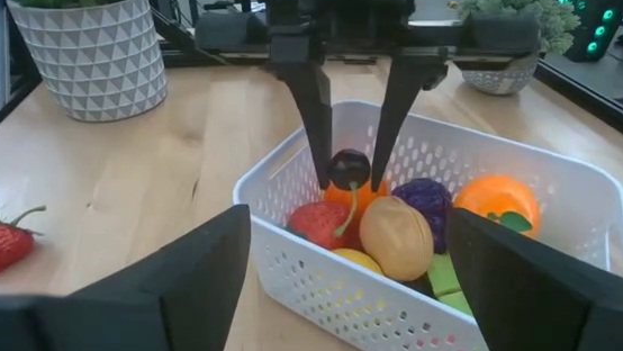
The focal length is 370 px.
range the surface at <267, 50> to the surface at <611, 86>	3306 millimetres
more distant: the surface at <105, 73> or the surface at <403, 91>	The surface at <105, 73>
closer one (the surface at <267, 50>, the surface at <503, 54>)	The surface at <503, 54>
the surface at <44, 279> depth (from camera)	260 millimetres
the surface at <207, 342> depth (from camera)	74 millimetres
the surface at <611, 86> z-depth	2583 millimetres
3D dist the surface at <105, 73> to the surface at <207, 342>	404 millimetres
Euclidean the surface at <503, 54>–the surface at <403, 91>	51 millimetres
